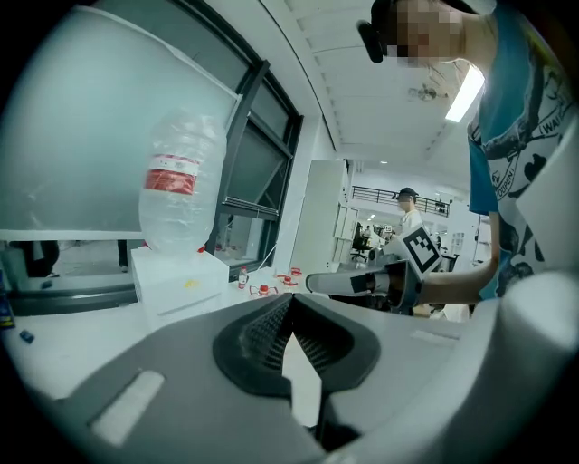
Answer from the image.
Is it the case that the point at 306,196 is closer to the camera than the point at 356,149?
yes

Is it the case that the point at 344,186 is closer to the camera than the point at 375,142?
yes

How long would a straight line from the point at 356,149 to the point at 270,209 be? No need to be exact. Reply in plain English.
As the crow flies, the point at 356,149 to the point at 270,209 is 2.3 m.

does the point at 336,229 sit further than 1 m away from the lens
yes

What's the range from the camera to the point at 328,246? No need to be exact. Reply in plain English.
In this image, the depth of the point at 328,246 is roughly 1.5 m.

